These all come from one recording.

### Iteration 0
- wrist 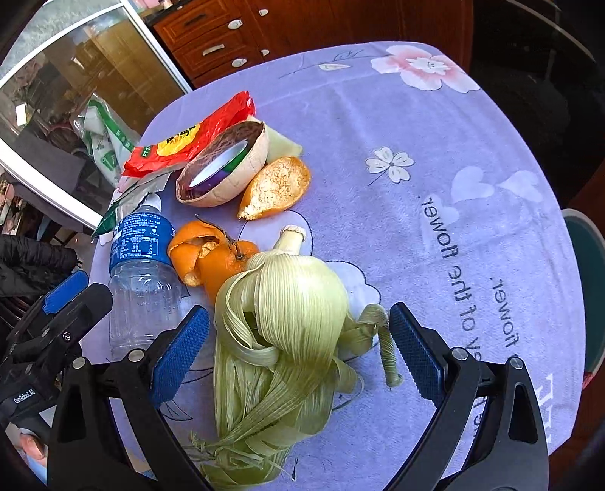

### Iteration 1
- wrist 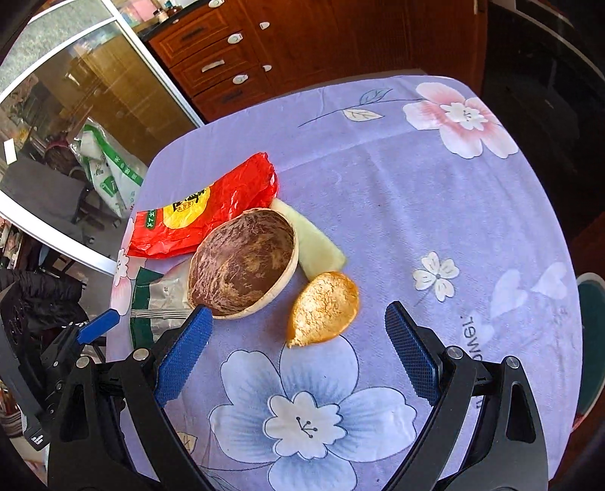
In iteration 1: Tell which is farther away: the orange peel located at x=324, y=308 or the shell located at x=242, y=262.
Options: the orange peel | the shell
the shell
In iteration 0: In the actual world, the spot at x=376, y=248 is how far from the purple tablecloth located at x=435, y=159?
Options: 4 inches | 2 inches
4 inches
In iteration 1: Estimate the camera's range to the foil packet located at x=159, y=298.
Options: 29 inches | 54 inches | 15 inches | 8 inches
8 inches
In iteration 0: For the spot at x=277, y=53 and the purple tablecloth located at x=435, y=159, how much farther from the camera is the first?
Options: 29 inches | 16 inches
29 inches
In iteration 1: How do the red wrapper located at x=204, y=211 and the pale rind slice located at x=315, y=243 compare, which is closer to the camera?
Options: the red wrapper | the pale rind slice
the pale rind slice
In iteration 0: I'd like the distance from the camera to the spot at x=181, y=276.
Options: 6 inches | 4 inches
6 inches
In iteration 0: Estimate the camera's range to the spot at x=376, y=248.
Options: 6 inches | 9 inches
6 inches
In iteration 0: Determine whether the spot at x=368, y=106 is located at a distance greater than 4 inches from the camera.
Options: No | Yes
Yes
